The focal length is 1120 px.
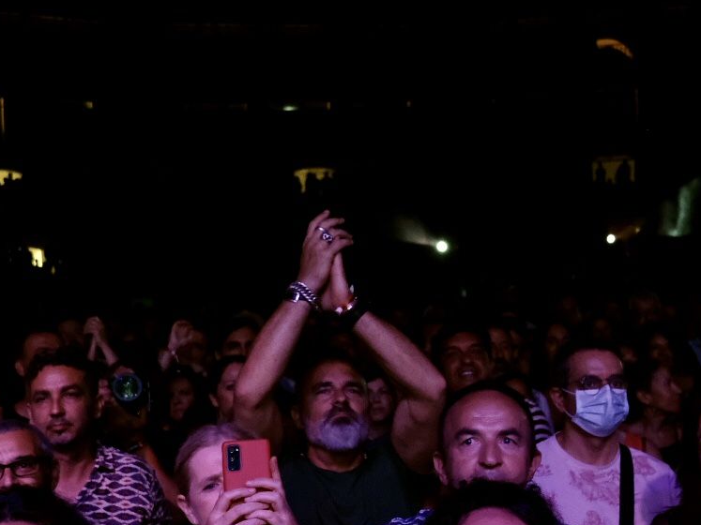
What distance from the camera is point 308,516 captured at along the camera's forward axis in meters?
3.89

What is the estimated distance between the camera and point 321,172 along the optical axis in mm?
17697

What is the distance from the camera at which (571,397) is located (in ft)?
13.5

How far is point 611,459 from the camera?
4.11 meters

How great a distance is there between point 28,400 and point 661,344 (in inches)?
162

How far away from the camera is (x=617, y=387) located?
161 inches

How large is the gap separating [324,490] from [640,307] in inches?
281

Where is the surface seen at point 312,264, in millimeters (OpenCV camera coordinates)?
(-136, 11, 4038)

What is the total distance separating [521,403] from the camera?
12.0 feet

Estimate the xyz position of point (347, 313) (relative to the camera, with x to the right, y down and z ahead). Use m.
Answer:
(-0.01, 0.19, 4.04)

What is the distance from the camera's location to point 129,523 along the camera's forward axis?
14.4 feet

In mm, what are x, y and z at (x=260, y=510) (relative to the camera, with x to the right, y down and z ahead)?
(-218, 605, 2712)

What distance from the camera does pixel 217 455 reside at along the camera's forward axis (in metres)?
3.45

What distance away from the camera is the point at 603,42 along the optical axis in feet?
58.5
